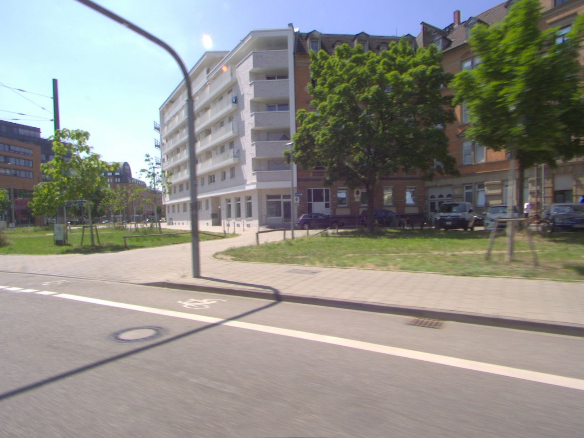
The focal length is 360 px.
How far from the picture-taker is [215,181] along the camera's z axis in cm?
4469

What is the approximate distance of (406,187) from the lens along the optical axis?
120ft

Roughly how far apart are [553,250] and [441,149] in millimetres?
11130

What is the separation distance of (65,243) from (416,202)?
3056 centimetres

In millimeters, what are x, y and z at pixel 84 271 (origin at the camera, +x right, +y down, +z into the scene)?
(-6389, 1555, 11061)

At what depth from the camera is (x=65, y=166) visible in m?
17.4

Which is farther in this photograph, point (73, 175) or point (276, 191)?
point (276, 191)

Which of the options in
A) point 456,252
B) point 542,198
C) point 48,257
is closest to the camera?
point 456,252

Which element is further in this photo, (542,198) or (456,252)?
(542,198)

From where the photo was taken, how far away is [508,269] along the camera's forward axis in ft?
26.4

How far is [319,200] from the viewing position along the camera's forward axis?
3578cm

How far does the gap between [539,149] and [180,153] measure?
53292mm

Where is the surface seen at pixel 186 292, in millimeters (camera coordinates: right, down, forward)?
(-2323, 1561, 7857)

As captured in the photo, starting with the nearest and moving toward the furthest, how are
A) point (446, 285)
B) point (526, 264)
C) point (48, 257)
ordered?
point (446, 285)
point (526, 264)
point (48, 257)

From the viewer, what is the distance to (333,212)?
3567cm

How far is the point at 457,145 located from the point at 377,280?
3032 cm

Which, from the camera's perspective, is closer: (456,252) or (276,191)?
(456,252)

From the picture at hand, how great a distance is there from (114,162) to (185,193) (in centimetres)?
3751

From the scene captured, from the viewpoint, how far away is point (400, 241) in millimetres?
15605

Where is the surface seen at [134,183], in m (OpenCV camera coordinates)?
(-15.06, -3.26, 34.48)

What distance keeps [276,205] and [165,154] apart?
33344 millimetres

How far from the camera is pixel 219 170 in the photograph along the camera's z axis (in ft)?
143

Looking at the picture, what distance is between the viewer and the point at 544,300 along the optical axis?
5771 millimetres
